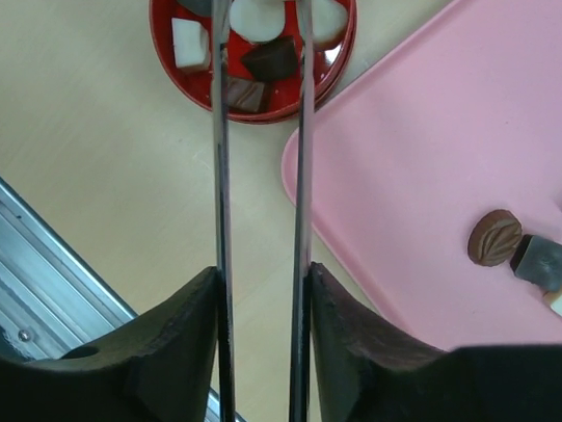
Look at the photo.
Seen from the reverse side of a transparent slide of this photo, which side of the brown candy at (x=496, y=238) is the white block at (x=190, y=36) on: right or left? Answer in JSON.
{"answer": "right"}

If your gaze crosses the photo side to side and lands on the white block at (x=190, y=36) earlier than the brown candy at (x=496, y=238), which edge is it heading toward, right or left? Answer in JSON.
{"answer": "right"}

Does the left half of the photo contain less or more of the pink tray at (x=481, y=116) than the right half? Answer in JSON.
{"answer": "less"}

